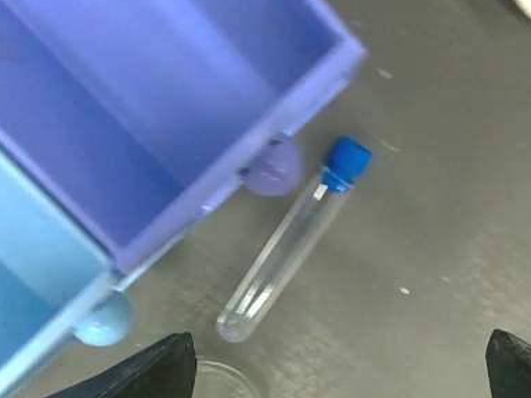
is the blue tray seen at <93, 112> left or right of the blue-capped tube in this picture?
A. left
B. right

A

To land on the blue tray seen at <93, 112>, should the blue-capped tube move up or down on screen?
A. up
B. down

A

